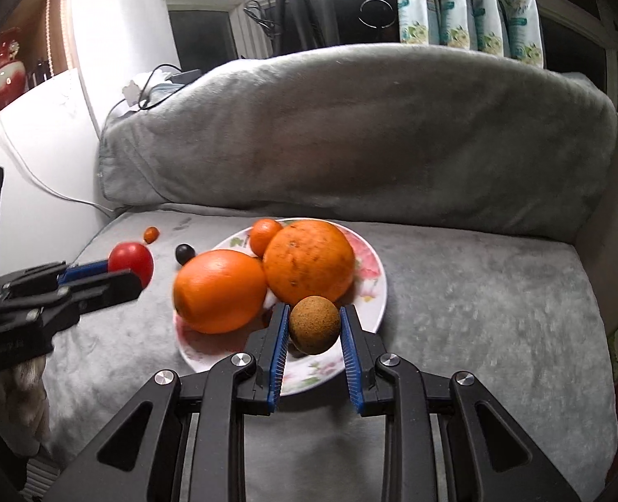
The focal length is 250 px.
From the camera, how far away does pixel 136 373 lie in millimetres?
180

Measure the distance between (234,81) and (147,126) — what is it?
0.186m

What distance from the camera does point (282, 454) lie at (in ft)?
0.406

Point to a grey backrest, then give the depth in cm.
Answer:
(351, 132), 22.4 cm

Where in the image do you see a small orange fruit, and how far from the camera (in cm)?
(265,234), 22.6 cm

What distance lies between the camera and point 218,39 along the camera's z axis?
0.711 m

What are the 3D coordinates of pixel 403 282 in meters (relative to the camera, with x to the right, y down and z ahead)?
(0.085, 0.028, 0.214)

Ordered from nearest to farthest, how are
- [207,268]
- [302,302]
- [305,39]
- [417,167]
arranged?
[302,302] → [207,268] → [417,167] → [305,39]

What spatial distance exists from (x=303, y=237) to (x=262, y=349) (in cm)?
11.2

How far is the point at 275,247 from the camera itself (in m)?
0.193

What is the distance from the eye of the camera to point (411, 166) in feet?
0.753

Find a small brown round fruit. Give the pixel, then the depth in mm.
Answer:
(314, 324), 107 mm

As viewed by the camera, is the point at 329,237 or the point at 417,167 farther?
the point at 417,167

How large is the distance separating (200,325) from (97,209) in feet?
1.649

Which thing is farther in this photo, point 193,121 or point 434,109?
point 193,121

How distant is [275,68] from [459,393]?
11.14 inches

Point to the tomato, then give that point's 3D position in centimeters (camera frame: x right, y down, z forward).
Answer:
[130, 259], at (-10.5, 0.5, 12.2)

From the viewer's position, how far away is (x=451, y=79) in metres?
0.157

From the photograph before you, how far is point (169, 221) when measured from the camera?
38.2 cm

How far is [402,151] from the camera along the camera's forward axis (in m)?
0.221

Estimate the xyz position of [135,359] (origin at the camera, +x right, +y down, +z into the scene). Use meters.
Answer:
(-0.174, 0.110, 0.193)
